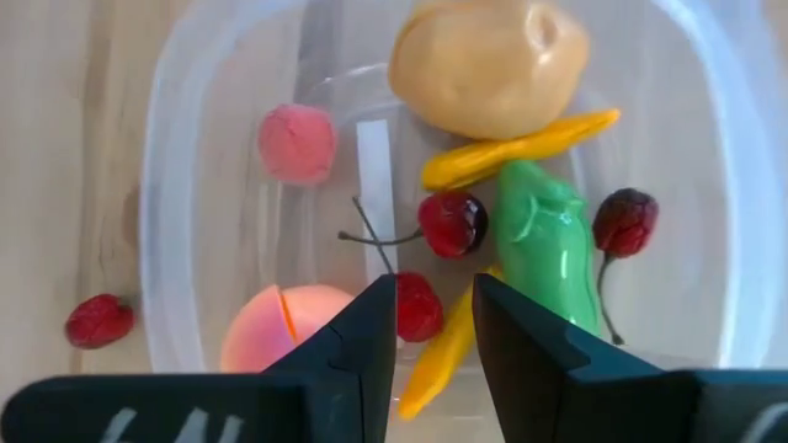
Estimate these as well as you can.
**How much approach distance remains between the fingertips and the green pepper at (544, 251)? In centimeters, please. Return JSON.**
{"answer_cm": 1.1}

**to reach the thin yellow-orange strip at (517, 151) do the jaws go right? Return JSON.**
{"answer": true}

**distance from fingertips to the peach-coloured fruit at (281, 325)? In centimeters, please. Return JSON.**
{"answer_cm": 5.3}

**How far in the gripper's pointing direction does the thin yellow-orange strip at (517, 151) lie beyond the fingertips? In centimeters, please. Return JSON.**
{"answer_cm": 3.9}

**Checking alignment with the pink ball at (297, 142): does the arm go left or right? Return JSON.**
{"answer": "left"}

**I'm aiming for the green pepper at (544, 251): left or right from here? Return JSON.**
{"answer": "right"}

